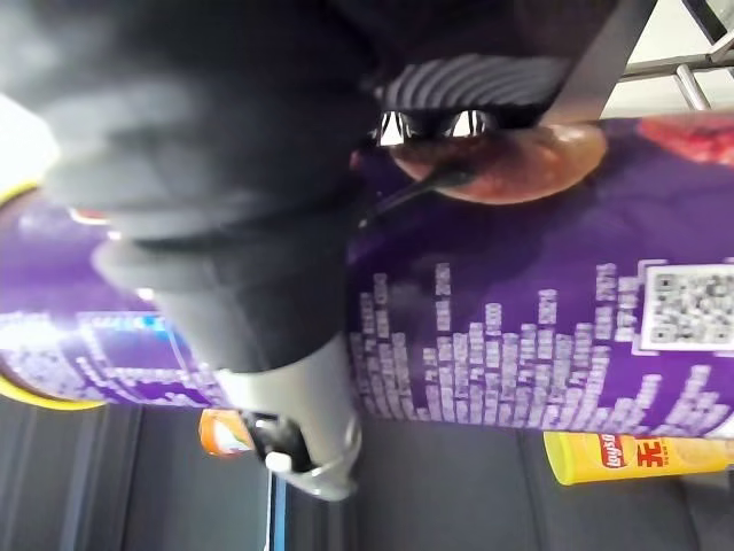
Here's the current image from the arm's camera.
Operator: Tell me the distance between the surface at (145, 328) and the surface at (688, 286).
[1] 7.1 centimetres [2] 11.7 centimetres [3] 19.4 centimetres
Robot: [2] 11.7 centimetres
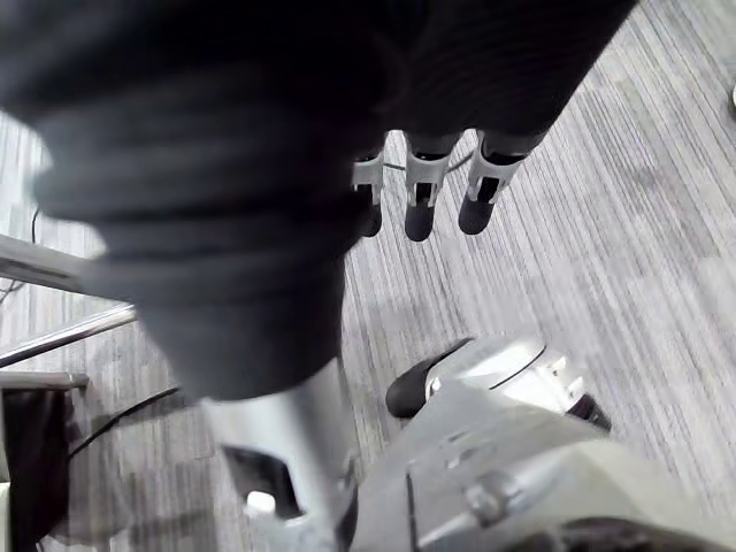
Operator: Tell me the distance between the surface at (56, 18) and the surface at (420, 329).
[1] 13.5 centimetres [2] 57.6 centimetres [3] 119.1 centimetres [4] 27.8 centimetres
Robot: [2] 57.6 centimetres
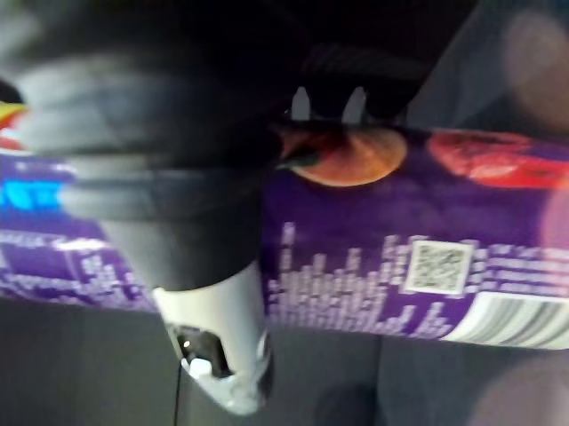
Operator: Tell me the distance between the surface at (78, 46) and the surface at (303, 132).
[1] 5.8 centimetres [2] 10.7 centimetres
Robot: [1] 5.8 centimetres
